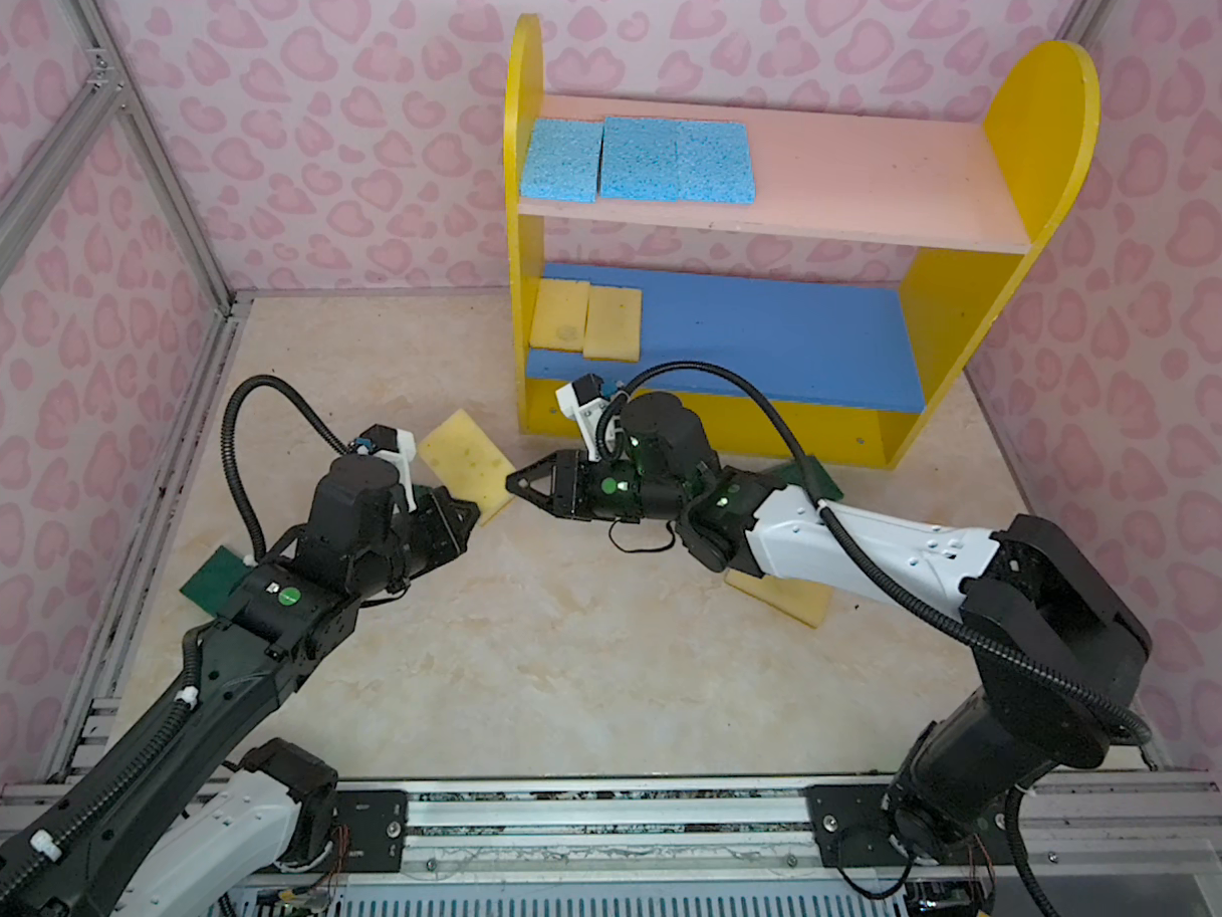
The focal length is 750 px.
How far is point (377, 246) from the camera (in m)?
1.199
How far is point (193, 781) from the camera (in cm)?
47.9
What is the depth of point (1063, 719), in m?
0.447
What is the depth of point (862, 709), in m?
0.826
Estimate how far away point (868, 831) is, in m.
0.748
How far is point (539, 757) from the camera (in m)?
0.803
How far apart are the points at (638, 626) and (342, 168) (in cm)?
74.3
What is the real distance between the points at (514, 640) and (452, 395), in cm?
37.3
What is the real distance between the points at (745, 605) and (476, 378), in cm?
48.9
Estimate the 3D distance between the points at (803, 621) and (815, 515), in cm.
36.1
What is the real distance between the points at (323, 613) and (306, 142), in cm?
72.1
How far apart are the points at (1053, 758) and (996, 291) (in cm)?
44.4
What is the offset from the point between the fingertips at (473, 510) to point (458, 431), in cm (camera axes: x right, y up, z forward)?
-2.0, 8.0, 3.7
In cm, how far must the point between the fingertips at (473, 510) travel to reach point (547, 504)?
9.2
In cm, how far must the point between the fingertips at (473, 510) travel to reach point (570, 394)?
16.1
